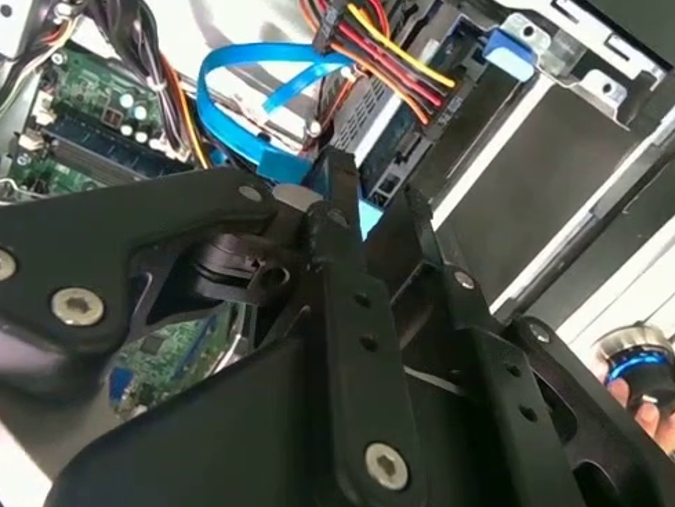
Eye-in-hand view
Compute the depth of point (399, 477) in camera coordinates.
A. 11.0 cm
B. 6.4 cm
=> B
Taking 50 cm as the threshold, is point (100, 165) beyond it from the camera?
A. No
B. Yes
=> A
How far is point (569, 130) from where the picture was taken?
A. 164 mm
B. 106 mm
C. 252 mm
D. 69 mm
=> C
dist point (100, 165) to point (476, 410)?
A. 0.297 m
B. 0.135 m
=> A
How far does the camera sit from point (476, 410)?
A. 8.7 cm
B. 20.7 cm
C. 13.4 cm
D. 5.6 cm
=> A
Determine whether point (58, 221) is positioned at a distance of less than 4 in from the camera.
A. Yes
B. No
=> A
